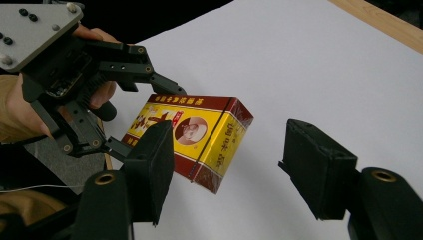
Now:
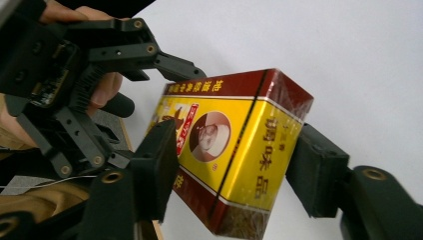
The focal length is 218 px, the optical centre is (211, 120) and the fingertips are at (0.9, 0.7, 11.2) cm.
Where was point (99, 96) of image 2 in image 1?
[96, 98]
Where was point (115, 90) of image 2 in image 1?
[109, 96]
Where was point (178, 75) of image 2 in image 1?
[166, 90]
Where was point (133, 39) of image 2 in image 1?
[133, 59]
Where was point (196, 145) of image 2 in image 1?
[180, 136]
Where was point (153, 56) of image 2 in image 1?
[149, 74]
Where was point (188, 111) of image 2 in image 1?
[174, 115]
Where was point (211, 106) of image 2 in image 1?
[193, 113]
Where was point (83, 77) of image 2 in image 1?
[90, 80]
